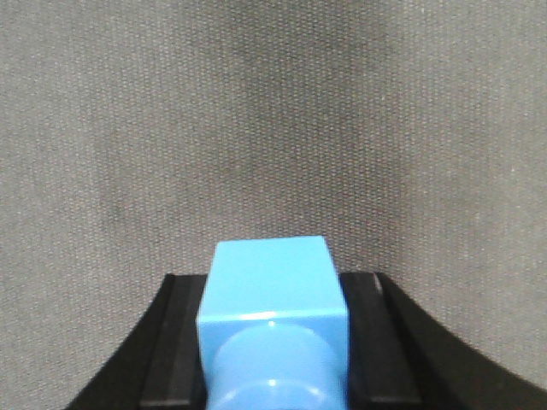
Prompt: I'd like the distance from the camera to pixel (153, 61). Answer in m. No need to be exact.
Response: 0.18 m

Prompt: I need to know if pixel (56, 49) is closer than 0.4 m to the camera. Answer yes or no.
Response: yes

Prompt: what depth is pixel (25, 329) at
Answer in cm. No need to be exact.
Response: 20 cm

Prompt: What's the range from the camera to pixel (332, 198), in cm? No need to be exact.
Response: 18 cm

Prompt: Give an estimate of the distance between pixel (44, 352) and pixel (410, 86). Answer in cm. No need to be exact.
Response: 20 cm

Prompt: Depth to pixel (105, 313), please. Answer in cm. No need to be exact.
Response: 19 cm

